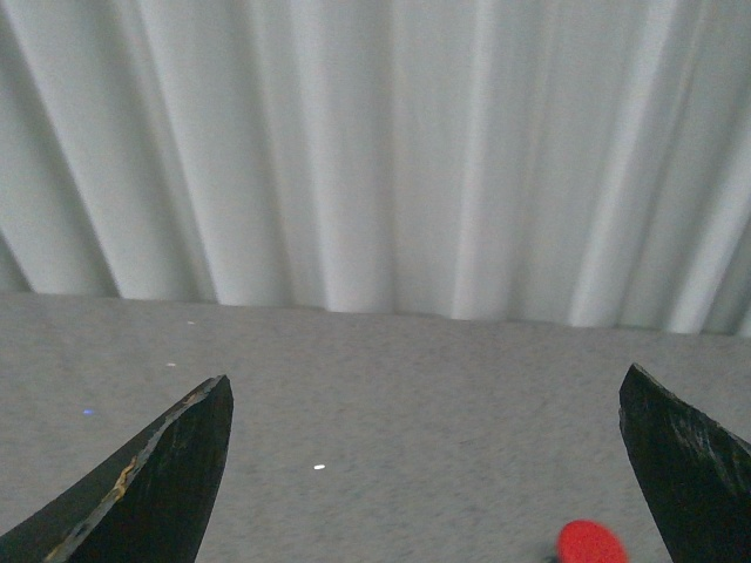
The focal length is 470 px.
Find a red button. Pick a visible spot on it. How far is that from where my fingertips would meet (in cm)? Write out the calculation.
Where the fingertips would meet: pixel (422, 373), depth: about 10.2 cm
Red button: pixel (584, 540), depth: about 27.3 cm
Forward = object depth - fingertip depth = 27.3 - 10.2 = 17.1 cm
Right of the fingertips: about 11.3 cm
Down from the fingertips: about 13.0 cm
Total distance = sqrt(forward^2 + right^2 + down^2) = sqrt(17.1^2 + 11.3^2 + 13.0^2) = 24.3 cm
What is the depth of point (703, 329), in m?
0.565
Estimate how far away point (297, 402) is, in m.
0.495
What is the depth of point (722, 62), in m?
0.430
